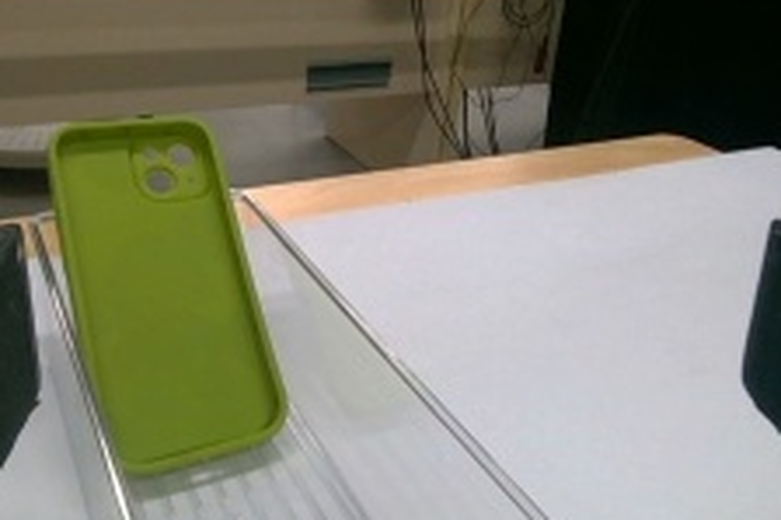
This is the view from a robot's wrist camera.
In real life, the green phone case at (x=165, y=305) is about 15 cm long.
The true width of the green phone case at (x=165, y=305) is 7 cm.
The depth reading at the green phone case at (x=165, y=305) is 32 cm.
